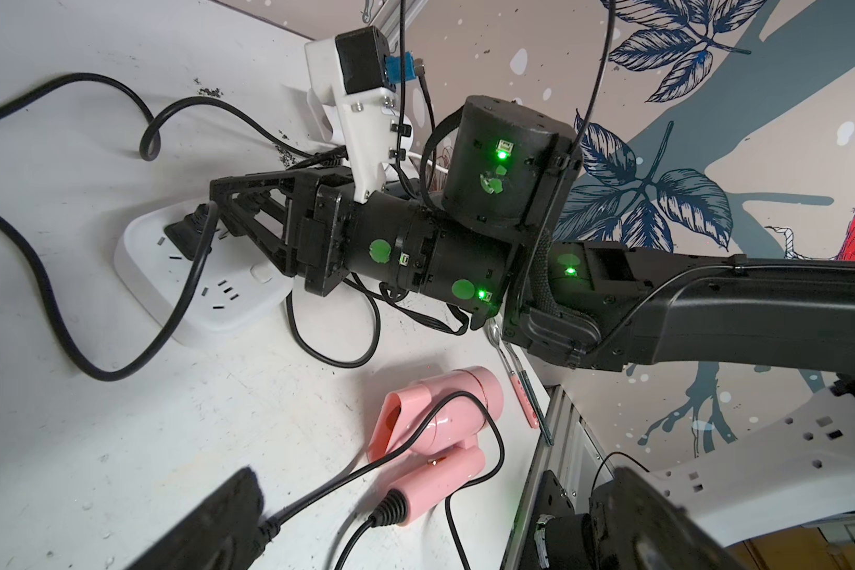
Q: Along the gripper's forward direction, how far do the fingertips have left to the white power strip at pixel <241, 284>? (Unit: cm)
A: Approx. 17.8 centimeters.
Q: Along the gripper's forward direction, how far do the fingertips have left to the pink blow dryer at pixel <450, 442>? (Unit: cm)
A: Approx. 17.7 centimeters.
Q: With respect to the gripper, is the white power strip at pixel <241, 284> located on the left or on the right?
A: My answer: left.
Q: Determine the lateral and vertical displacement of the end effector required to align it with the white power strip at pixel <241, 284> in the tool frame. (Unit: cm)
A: Aligning the claw with the white power strip at pixel <241, 284> in the gripper frame takes 14.6 centimeters to the left and 3.3 centimeters down.
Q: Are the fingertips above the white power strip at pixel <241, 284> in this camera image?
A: No.
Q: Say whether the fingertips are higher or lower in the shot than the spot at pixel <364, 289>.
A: In the shot, the fingertips appear lower than the spot at pixel <364, 289>.
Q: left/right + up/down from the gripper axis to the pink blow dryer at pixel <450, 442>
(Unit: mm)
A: To line the gripper up with the pink blow dryer at pixel <450, 442> in its own frame, it should move 18 millimeters to the right and 194 millimeters down.
